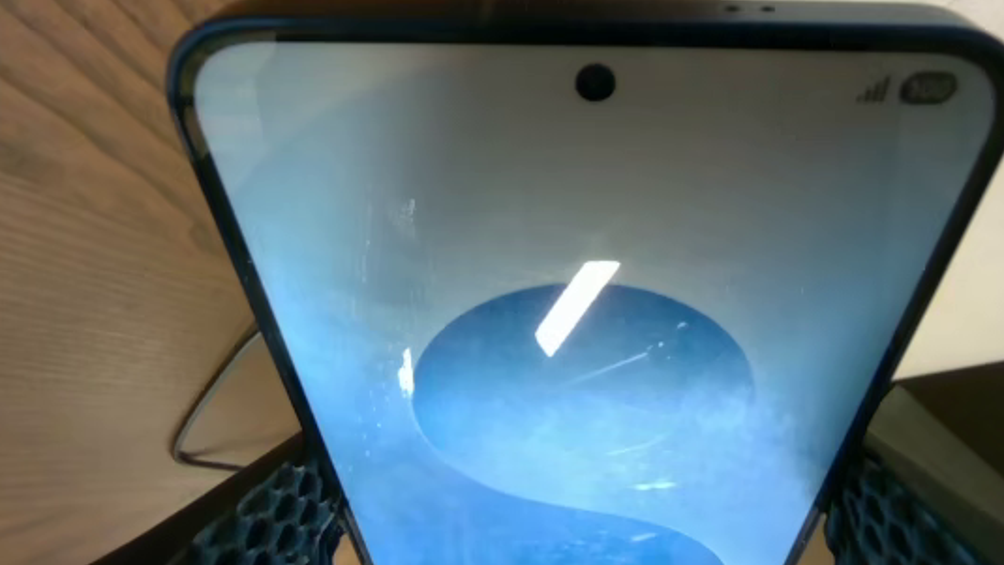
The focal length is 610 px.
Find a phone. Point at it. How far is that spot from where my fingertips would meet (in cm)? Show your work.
Where the fingertips would meet: pixel (563, 464), depth ≈ 9.5 cm
Phone: pixel (592, 211), depth ≈ 6.0 cm
Ahead = object depth - fingertip depth = 6.0 - 9.5 = -3.5 cm
Right of the fingertips ≈ 0.3 cm
Down from the fingertips ≈ -3.7 cm
Distance = sqrt(ahead^2 + right^2 + down^2) = sqrt((-3.5)^2 + 0.3^2 + (-3.7)^2) = 5.1 cm
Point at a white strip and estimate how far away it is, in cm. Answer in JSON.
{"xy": [595, 273], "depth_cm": 6.4}
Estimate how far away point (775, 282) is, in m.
0.063
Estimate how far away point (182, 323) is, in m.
0.289
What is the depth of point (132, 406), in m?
0.309
